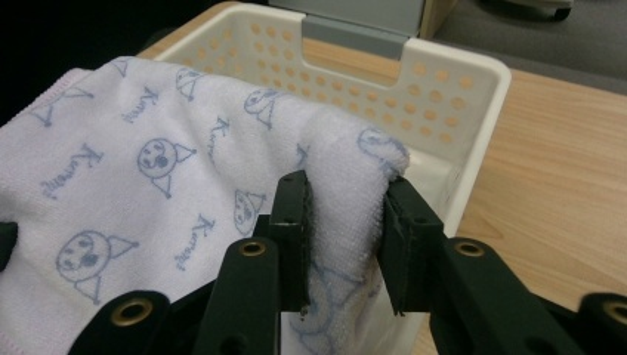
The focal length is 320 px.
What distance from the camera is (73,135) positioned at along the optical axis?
0.462 ft

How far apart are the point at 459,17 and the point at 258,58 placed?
1.530 metres

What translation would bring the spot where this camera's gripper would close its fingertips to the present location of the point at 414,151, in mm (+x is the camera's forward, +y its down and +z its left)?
(139, -26, -71)

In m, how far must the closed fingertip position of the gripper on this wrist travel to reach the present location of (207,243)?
0.061

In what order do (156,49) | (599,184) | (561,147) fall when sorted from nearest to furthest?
(599,184), (561,147), (156,49)

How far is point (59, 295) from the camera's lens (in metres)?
0.120

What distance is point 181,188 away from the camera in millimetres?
148

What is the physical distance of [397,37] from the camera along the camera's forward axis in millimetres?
210

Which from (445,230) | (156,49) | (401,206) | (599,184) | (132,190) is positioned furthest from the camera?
(156,49)

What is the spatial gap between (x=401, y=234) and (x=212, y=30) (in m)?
0.229

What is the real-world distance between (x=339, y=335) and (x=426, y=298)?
2.6 cm

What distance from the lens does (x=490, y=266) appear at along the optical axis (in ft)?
0.207

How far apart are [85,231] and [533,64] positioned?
150.9cm

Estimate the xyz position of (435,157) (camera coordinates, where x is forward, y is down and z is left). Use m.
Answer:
(0.244, -0.015, -0.093)

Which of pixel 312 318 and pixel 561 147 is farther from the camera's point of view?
pixel 561 147

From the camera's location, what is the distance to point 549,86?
0.293m

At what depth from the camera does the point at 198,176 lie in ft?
0.492

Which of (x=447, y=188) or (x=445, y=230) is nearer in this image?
(x=445, y=230)

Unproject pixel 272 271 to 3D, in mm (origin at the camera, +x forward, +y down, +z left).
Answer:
(63, 19, 8)

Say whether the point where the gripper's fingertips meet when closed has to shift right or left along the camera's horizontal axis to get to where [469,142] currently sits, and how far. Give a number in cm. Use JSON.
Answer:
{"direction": "right", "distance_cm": 8.5}

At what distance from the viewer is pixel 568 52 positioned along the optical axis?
1.245 m

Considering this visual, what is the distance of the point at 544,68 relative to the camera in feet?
3.939

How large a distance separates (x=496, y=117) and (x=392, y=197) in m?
0.105

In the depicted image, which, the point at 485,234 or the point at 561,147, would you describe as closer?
the point at 485,234

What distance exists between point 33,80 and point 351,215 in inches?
43.11

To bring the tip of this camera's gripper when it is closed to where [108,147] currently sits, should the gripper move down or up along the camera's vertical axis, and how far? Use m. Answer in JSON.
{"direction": "up", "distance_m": 0.020}

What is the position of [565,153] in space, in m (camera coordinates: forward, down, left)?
(0.245, -0.018, -0.194)
